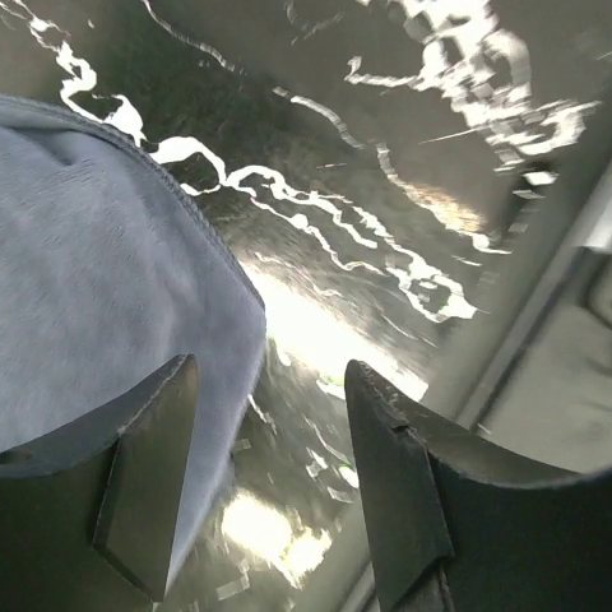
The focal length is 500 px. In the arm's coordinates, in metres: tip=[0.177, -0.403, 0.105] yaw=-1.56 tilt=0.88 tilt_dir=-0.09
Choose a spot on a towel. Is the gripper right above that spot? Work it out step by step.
Towel: at (43, 267)
Going straight down, the gripper lands at: (251, 353)
Gap right in the picture ≈ -0.093 m
Gap up in the picture ≈ 0.039 m
Picture right, in the arm's axes = (cos(yaw), sin(yaw)) = (cos(-1.56), sin(-1.56)) = (0.011, -1.000)
Picture up, in the arm's axes = (-sin(yaw), cos(yaw)) = (1.000, 0.011)
Move = gap right * picture right + gap up * picture up = -0.093 * (0.011, -1.000) + 0.039 * (1.000, 0.011) = (0.038, 0.093) m
New position = tip + move = (0.177, -0.403) + (0.038, 0.093) = (0.215, -0.310) m
Length of the move = sqrt(0.038^2 + 0.093^2) = 0.100 m
Lined up (within 0.02 m)? 0.100 >= 0.02, so no
